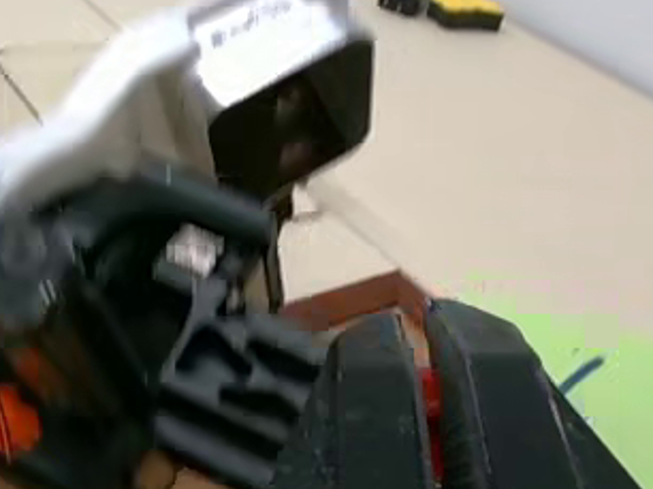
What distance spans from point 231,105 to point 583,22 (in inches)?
26.80

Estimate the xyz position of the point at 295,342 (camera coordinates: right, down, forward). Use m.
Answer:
(-0.005, 0.017, 0.144)

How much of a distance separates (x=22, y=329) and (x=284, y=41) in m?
0.079

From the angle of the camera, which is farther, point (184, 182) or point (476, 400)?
point (184, 182)

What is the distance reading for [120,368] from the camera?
0.140 meters

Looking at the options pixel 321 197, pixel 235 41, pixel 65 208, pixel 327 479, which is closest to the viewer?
pixel 327 479

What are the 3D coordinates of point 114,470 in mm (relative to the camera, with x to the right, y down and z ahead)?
(-37, 39, 145)

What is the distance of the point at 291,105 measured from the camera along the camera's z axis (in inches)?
6.93

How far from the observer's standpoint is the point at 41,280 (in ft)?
0.432

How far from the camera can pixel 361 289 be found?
1.167 ft

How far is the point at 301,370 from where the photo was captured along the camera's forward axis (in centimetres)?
14.1

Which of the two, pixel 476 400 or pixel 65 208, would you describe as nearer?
pixel 476 400

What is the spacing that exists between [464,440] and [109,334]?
82 mm

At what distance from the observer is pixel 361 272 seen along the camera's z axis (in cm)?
39.2

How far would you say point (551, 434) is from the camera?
0.070m

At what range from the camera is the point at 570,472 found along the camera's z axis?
0.067m

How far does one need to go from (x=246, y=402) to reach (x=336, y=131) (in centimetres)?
7.5

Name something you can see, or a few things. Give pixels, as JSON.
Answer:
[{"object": "small red pushpin", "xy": [423, 385]}]
